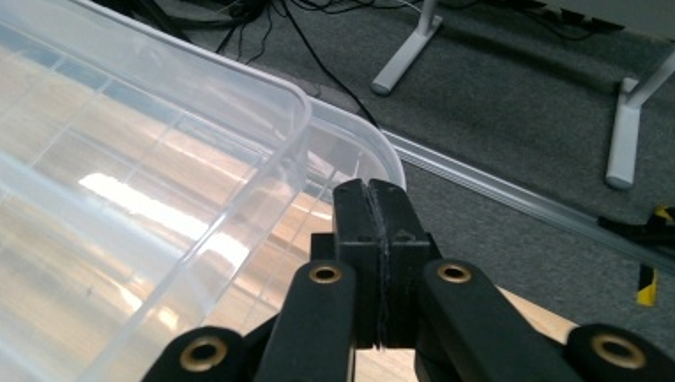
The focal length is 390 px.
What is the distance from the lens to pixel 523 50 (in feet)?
4.811

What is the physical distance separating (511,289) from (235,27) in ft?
4.252

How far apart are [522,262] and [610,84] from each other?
0.854 metres

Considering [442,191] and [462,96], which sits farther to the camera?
[462,96]

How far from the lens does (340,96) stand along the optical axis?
1286 millimetres

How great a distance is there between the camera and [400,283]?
0.265 feet

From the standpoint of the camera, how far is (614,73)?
1417 mm

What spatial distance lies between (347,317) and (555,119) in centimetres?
144.2

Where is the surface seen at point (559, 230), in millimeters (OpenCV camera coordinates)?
(609, 109, 1059)

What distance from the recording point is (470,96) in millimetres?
1321

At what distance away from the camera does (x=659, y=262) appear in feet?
3.352

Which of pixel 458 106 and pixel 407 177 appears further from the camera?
pixel 458 106

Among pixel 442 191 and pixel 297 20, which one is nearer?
pixel 442 191

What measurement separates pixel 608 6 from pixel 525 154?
502mm

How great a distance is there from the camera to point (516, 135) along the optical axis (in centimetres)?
123.4

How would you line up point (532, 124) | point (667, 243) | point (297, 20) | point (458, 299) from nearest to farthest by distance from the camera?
point (458, 299), point (667, 243), point (532, 124), point (297, 20)

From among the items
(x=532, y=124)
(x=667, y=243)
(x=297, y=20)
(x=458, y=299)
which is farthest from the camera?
(x=297, y=20)

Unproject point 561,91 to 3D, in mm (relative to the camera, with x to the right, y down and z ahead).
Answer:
(791, -354, 1355)

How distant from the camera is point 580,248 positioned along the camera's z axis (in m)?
1.034

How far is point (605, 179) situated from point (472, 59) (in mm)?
609

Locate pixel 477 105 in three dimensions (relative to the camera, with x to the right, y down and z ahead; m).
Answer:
(0.475, -0.290, 1.298)

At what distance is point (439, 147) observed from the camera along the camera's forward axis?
1190 millimetres

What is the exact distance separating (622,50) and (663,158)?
531mm
